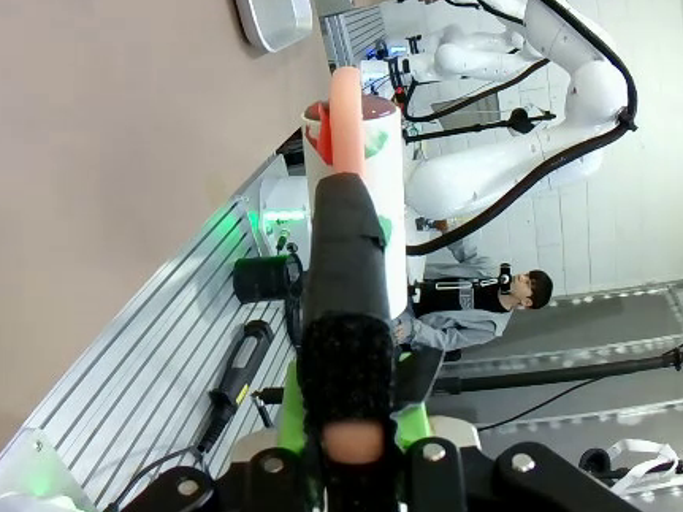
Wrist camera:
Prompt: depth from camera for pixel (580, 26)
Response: 0.90 m

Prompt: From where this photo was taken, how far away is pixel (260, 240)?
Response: 1.07 m

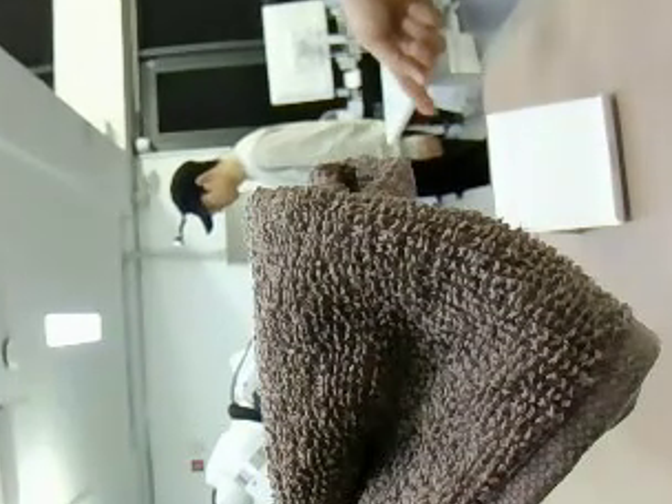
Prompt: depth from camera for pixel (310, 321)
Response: 0.12 m

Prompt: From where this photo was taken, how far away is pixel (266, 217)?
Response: 0.12 m

